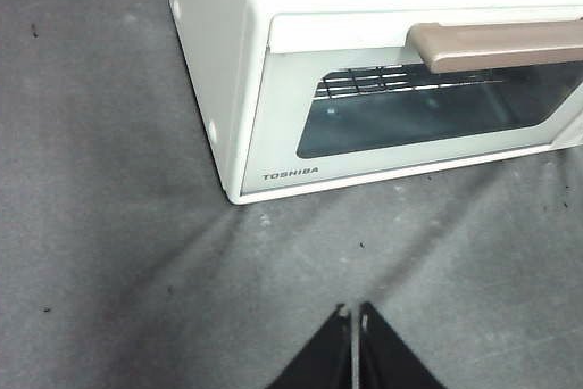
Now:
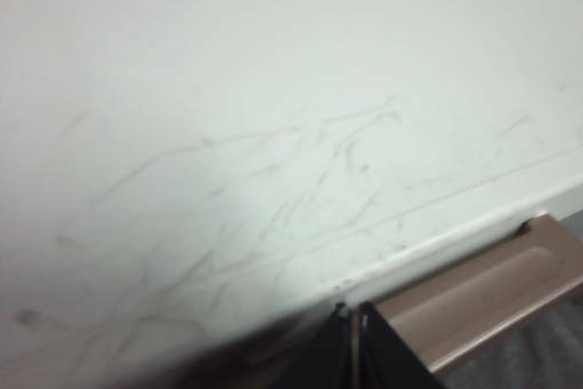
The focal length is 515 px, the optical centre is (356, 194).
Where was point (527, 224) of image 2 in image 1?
out of view
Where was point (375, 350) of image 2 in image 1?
on the gripper
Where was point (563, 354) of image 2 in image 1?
out of view
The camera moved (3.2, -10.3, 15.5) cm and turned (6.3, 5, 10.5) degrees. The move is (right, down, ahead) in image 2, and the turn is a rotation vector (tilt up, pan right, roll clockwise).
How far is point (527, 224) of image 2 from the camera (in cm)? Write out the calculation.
In image 1: out of view, so can't triangulate
Estimated depth ≈ 17.9 cm
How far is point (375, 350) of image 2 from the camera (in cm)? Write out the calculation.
In image 1: it moves with the camera, so can't triangulate
Estimated depth ≈ 9.3 cm
